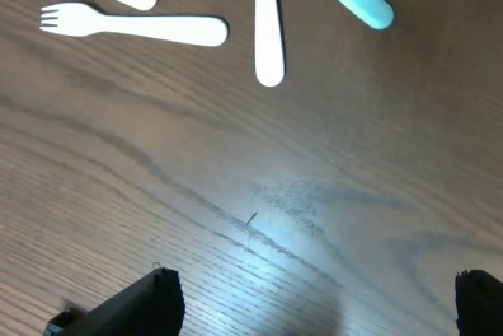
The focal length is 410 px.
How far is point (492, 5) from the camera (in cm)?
31.3
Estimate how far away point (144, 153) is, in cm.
34.1
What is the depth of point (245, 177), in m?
0.335
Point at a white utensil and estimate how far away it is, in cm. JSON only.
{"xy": [70, 18], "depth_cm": 33.9}
